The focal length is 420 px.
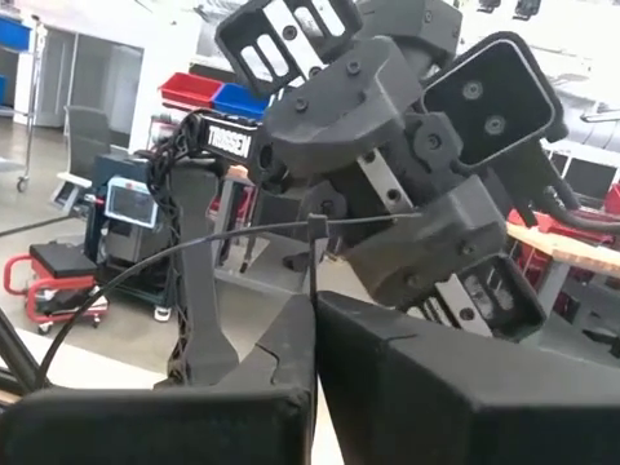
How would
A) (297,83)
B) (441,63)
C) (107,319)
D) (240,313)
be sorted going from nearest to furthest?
(297,83), (441,63), (107,319), (240,313)

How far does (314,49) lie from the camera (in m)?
0.19

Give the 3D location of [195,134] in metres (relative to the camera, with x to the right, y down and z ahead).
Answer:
(-0.122, -0.104, 0.435)

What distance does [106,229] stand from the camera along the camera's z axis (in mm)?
2402

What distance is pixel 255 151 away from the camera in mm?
316

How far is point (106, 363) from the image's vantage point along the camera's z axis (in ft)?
2.06

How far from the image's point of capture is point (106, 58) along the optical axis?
444.4 cm

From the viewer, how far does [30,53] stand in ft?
11.51

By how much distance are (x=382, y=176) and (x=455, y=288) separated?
0.197ft

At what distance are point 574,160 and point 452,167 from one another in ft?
14.94

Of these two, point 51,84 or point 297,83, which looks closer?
point 297,83

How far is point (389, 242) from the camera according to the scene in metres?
0.18

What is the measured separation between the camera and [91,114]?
276.8cm

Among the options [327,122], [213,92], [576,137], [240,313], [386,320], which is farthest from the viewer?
[576,137]

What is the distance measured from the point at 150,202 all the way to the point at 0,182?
278.5 cm

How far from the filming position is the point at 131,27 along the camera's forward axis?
4.39 meters

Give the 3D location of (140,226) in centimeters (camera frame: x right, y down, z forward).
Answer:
(-99.5, -3.4, 235.8)

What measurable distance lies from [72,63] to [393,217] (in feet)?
17.62

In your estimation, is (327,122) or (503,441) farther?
(327,122)

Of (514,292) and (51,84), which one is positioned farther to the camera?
(51,84)

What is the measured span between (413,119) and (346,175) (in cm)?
3.8

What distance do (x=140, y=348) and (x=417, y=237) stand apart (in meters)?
2.19

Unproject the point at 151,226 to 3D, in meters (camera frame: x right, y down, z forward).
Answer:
(-0.884, -0.032, 2.256)
